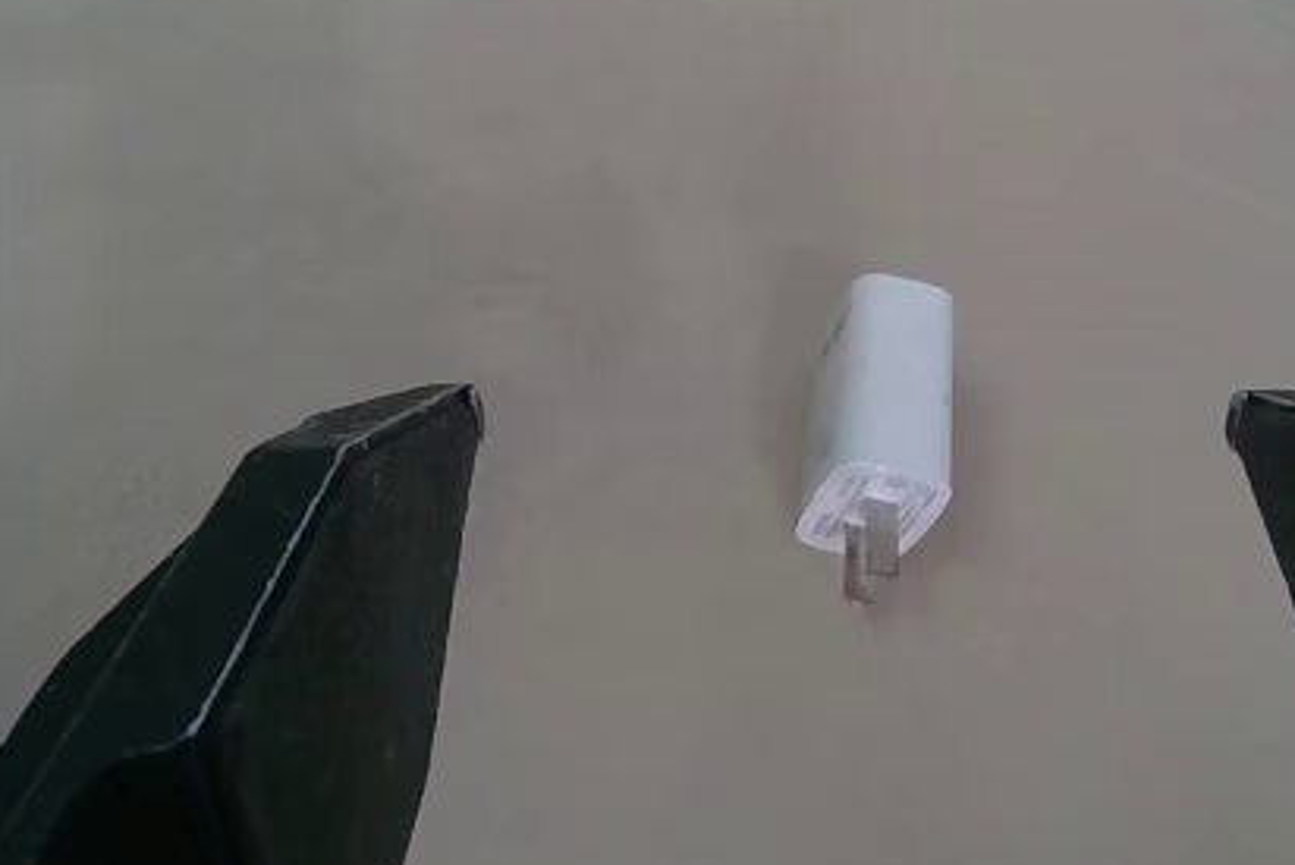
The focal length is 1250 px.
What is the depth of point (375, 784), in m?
0.077
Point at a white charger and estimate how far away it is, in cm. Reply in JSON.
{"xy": [878, 445], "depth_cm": 23.8}
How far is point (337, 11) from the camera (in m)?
0.309
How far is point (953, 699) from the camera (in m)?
0.254
